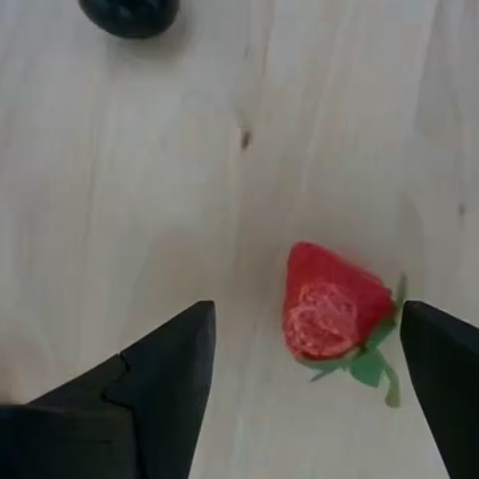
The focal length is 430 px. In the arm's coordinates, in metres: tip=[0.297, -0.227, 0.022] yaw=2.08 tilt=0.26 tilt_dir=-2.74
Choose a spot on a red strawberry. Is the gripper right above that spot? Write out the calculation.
Red strawberry: pixel (338, 301)
Going straight down, the gripper lands at: (297, 317)
Offset right in the image ~ 0.010 m
Offset up in the image ~ 0.004 m
Image right, in the arm's axes = (cos(yaw), sin(yaw)) = (cos(2.08), sin(2.08)) = (-0.487, 0.873)
Image up, in the arm's axes = (-sin(yaw), cos(yaw)) = (-0.873, -0.487)
Move = offset right * image right + offset up * image up = 0.010 * (-0.487, 0.873) + 0.004 * (-0.873, -0.487) = (-0.008, 0.007) m
New position = tip + move = (0.297, -0.227) + (-0.008, 0.007) = (0.289, -0.220) m
Distance to move = sqrt((-0.008)**2 + 0.007**2) = 0.011 m
Lined up (within 0.02 m)? 0.011 < 0.02, so yes
